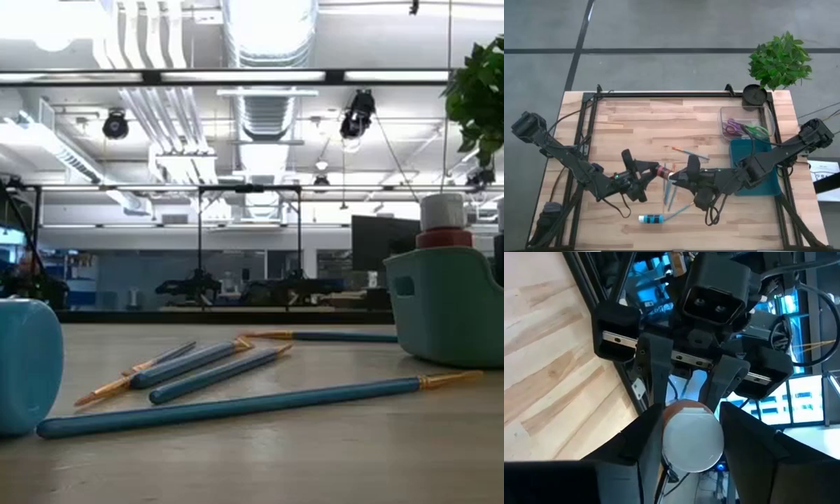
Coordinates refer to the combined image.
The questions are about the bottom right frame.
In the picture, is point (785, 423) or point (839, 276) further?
point (785, 423)

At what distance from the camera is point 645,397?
2.242 ft

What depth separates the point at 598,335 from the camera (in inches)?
8.18

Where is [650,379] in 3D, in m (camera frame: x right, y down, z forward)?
(-0.019, 0.001, 0.196)

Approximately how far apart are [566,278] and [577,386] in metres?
0.236

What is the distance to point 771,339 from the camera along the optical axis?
37.6 centimetres

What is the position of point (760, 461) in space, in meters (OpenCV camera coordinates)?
(0.026, 0.025, 0.067)

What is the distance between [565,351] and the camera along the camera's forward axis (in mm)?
457

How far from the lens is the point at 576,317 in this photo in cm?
49.9

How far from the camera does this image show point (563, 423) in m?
0.430

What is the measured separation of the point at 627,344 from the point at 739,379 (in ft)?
0.353

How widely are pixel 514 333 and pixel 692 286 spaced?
1.097 feet

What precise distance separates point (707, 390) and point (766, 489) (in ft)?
0.425

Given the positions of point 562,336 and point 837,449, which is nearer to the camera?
point 562,336

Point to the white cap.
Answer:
(692, 435)

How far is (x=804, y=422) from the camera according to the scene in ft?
13.598

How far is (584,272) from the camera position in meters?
0.517

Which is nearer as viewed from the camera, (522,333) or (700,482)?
(522,333)
